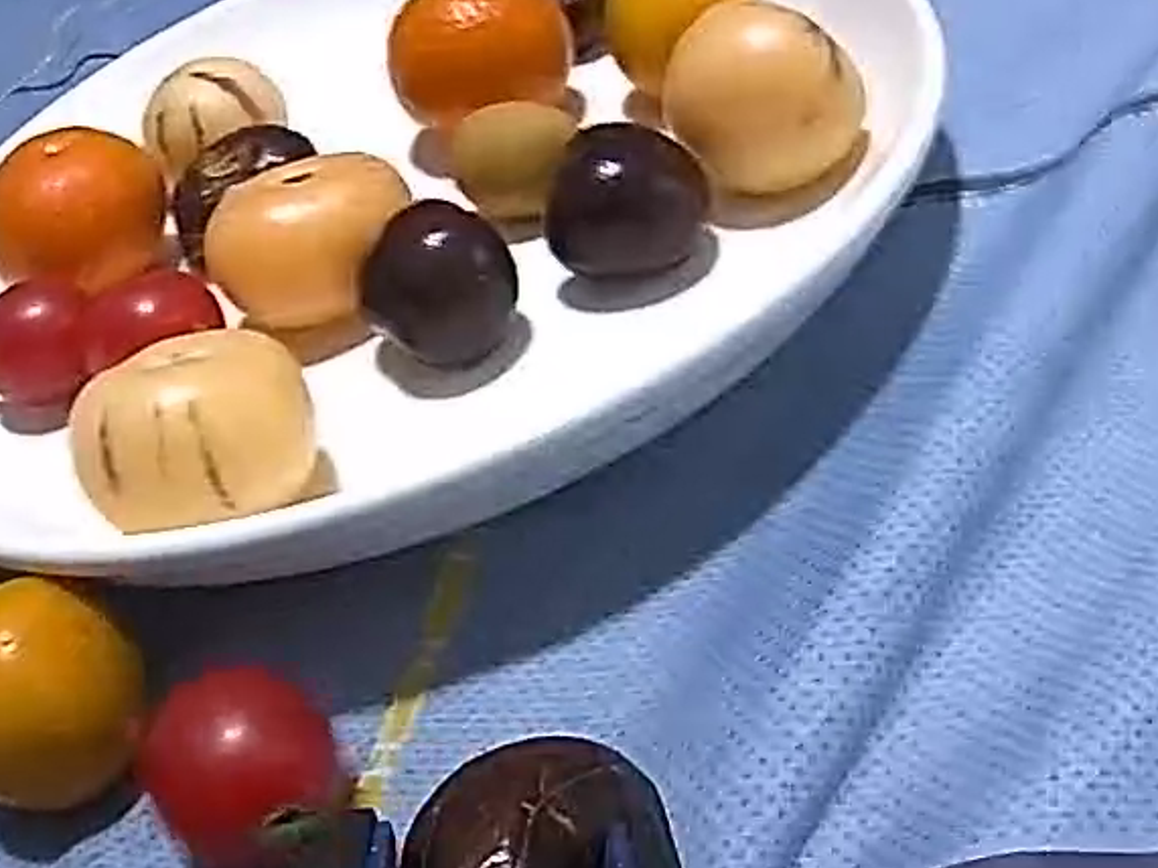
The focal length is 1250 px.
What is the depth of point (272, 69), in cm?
35.2
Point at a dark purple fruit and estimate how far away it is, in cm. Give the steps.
Pixel: (623, 191)
Opposite edges: (548, 200), (708, 200)
Apparent size = 708 - 548 = 160 px
True size ≈ 3.0 cm
Depth = focal length × true size / apparent size = 1250 × 3.0 / 160 = 23.4 cm
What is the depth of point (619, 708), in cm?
17.9
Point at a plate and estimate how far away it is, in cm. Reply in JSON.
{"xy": [467, 457], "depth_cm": 17.3}
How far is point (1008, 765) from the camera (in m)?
0.151
